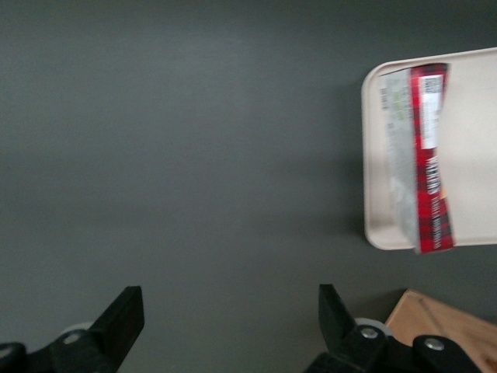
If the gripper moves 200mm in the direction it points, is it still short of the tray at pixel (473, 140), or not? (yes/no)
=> yes
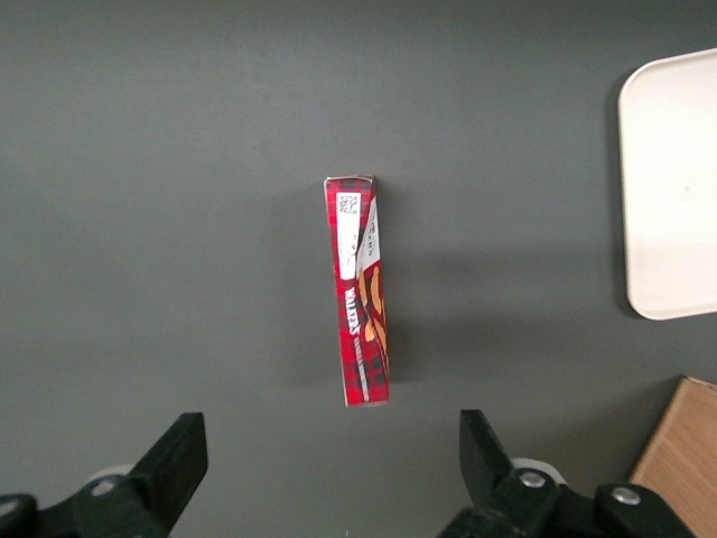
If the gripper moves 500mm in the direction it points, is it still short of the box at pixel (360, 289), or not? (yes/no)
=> no
